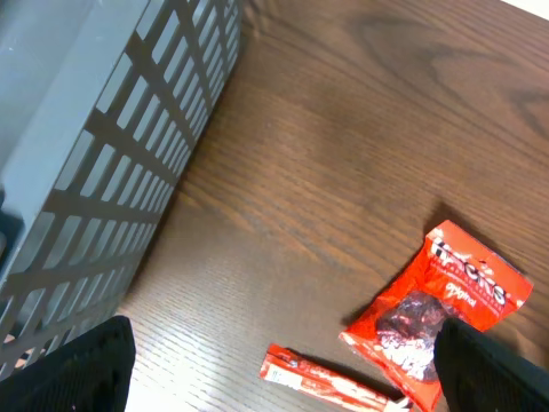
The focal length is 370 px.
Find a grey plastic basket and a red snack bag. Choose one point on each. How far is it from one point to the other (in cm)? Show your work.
Grey plastic basket: pixel (122, 40), depth ≈ 12.2 cm
Red snack bag: pixel (458, 282), depth ≈ 34.8 cm
Gap in the image plane ≈ 25.2 cm
Depth gap = 34.8 - 12.2 = 22.6 cm
Distance = sqrt(gap in the image plane^2 + depth gap^2) = sqrt(25.2^2 + 22.6^2) = 33.8 cm
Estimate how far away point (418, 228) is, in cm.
38.5
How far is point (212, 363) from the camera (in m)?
0.365
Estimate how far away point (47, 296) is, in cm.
17.6
